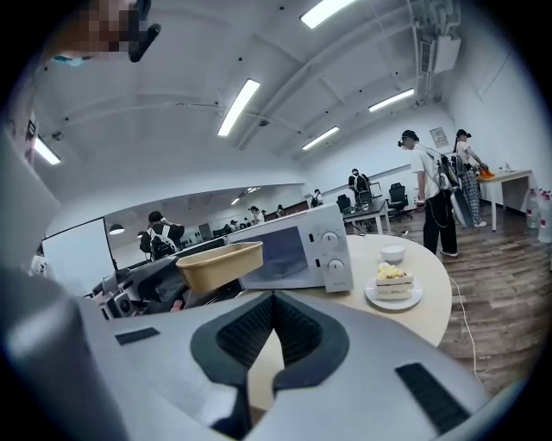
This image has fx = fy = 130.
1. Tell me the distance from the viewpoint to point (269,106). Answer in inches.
87.8 in
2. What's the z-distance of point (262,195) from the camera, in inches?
208.2 in
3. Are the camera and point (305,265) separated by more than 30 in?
No
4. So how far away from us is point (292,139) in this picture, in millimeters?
3790 mm
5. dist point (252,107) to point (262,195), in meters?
3.355 m
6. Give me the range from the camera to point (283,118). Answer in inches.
108.9 in
